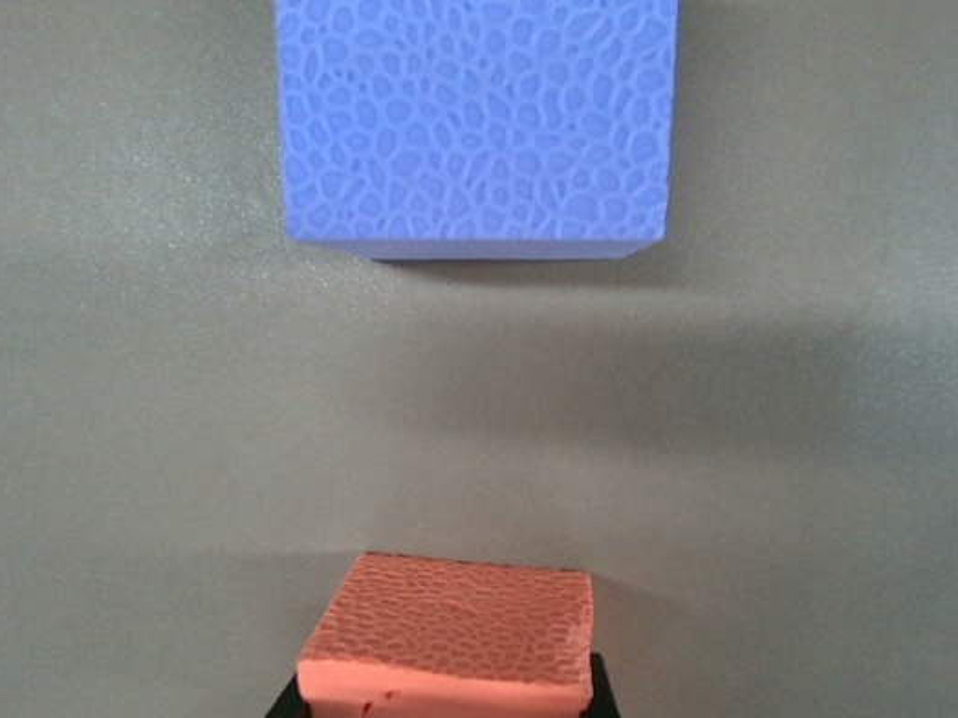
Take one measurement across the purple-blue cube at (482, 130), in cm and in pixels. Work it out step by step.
Actual span ≈ 6.0 cm
Opposite edges: (279, 130), (671, 130)
Span in pixels = 671 − 279 = 392 px
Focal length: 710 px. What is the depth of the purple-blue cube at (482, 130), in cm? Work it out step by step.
Depth = focal length × actual span ÷ span in pixels = 710 × 6.0 ÷ 392 = 10.9 cm
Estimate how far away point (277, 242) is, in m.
0.17
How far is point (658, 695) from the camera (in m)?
0.19
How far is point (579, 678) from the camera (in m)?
0.13
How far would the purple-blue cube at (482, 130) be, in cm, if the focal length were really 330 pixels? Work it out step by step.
Depth = focal length × actual span ÷ span in pixels = 330 × 6.0 ÷ 392 = 5.1 cm
